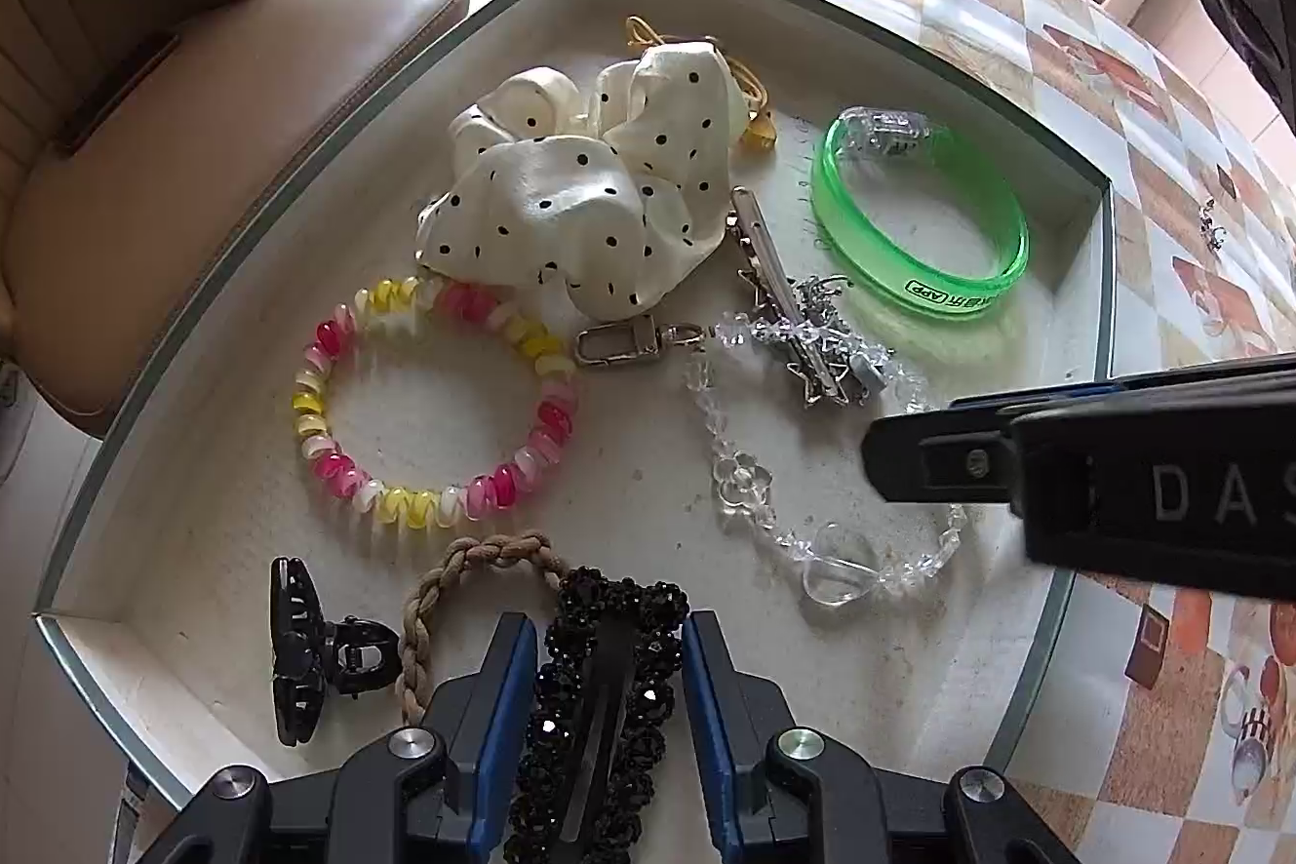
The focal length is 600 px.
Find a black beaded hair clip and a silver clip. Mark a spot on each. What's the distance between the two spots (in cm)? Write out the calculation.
Black beaded hair clip: pixel (602, 691), depth ≈ 11.8 cm
Silver clip: pixel (645, 338), depth ≈ 14.4 cm
Offset across the image ≈ 7.8 cm
Depth offset = 14.4 - 11.8 = 2.6 cm
Straight-line distance = √(offset across the image² + depth offset²) = √(7.8² + 2.6²) = 8.2 cm
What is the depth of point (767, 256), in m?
0.144
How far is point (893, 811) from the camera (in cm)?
6.8
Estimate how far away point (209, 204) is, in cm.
31.1
